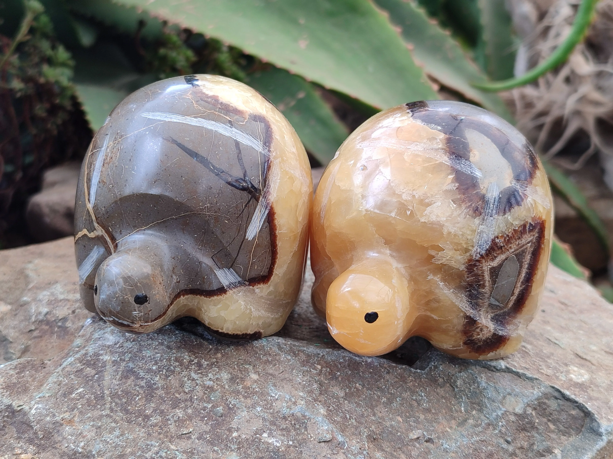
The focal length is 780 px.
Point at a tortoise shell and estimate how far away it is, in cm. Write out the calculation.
Location: (194, 210)
Opposite edges: (183, 315), (207, 76)
Apparent size = sqrt((207 - 183)^2 + (315 - 76)^2) = 240 px
Actual size ≈ 7.5 cm
Distance = focal length * actual size / apparent size = 780 * 7.5 / 240 = 24.4 cm
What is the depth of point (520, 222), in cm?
24.0
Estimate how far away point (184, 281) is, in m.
0.242
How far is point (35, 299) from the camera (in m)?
0.289
